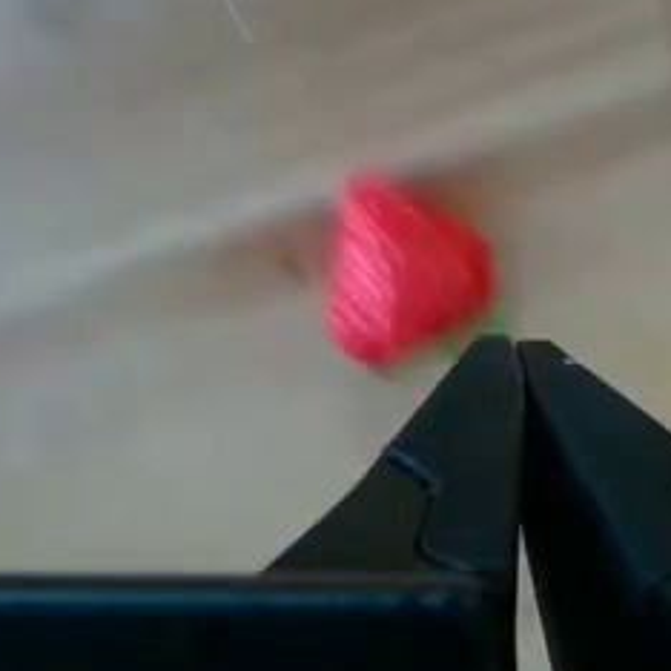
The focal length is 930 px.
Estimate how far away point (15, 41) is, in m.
0.164
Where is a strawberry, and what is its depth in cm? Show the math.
Pixel: (408, 256)
Edge pixels: (331, 270), (491, 270)
Span in pixels = 491 − 331 = 160 px
Actual span ≈ 2.9 cm
Depth = focal length × actual span / span in pixels = 930 × 2.9 / 160 = 16.9 cm
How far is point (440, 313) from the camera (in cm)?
16.6
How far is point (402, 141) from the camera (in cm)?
17.6
